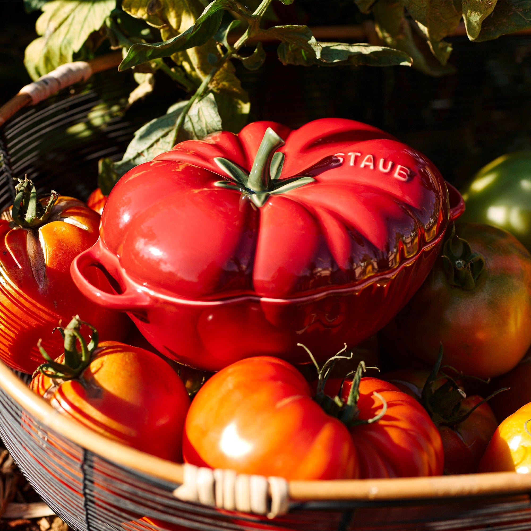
From the camera's viewpoint, the closer of the tomato leaf located at (330, 52) and the red ceramic lid is the red ceramic lid.
When the twine wrapping on handle located at (233, 490) and the tomato stem located at (447, 397) are compared by camera distance, the farther is the tomato stem.
Pixel (24, 247) and the tomato leaf located at (330, 52) sit about eighteen centimetres from each other.
From the viewpoint, pixel (24, 247) is farther than the orange-red heirloom tomato located at (265, 425) by approximately eight centimetres.
Measured point to point, the orange-red heirloom tomato located at (265, 425) and the red ceramic lid located at (273, 211) are nine centimetres apart.
From the viewpoint of this photo, pixel (316, 277) is thirty-three centimetres away.
Measured from the camera, pixel (198, 332) is thirty-four centimetres away.
The camera sees pixel (224, 434) at a depth of thirty-one centimetres.
